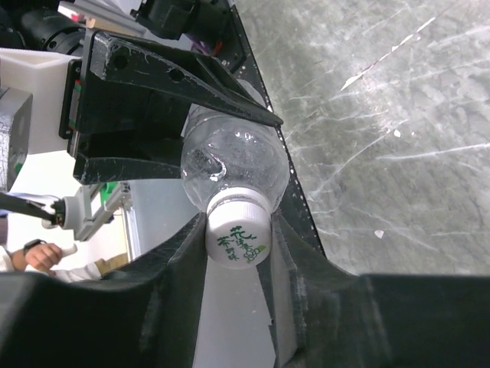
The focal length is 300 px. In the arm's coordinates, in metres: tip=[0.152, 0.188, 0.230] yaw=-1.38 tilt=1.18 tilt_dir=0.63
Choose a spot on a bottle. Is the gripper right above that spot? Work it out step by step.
Bottle: at (233, 165)
Going straight down, the gripper lands at: (406, 217)
Offset right in the picture: about -0.011 m
Offset up in the picture: about 0.030 m
Picture right, in the arm's axes = (cos(yaw), sin(yaw)) = (cos(-1.38), sin(-1.38)) = (0.190, -0.982)
Picture up, in the arm's axes = (-sin(yaw), cos(yaw)) = (0.982, 0.190)
Move = offset right * picture right + offset up * picture up = -0.011 * (0.190, -0.982) + 0.030 * (0.982, 0.190) = (0.027, 0.017) m
New position = tip + move = (0.152, 0.188) + (0.027, 0.017) = (0.179, 0.205) m
Length of the move = sqrt(0.027^2 + 0.017^2) = 0.032 m
Lined up (within 0.02 m)? 0.032 >= 0.02, so no
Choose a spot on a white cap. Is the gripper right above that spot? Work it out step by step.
White cap: at (239, 233)
Going straight down, the gripper lands at: (406, 217)
Offset right in the picture: about 0.012 m (as if seen from straight overhead; perspective puts the point's pixel left of the landing spot)
Offset up in the picture: about -0.005 m
Picture right, in the arm's axes = (cos(yaw), sin(yaw)) = (cos(-1.38), sin(-1.38)) = (0.190, -0.982)
Picture up, in the arm's axes = (-sin(yaw), cos(yaw)) = (0.982, 0.190)
Move = offset right * picture right + offset up * picture up = 0.012 * (0.190, -0.982) + (-0.005) * (0.982, 0.190) = (-0.003, -0.013) m
New position = tip + move = (0.152, 0.188) + (-0.003, -0.013) = (0.149, 0.175) m
Length of the move = sqrt((-0.003)^2 + (-0.013)^2) = 0.013 m
Lined up (within 0.02 m)? 0.013 < 0.02, so yes
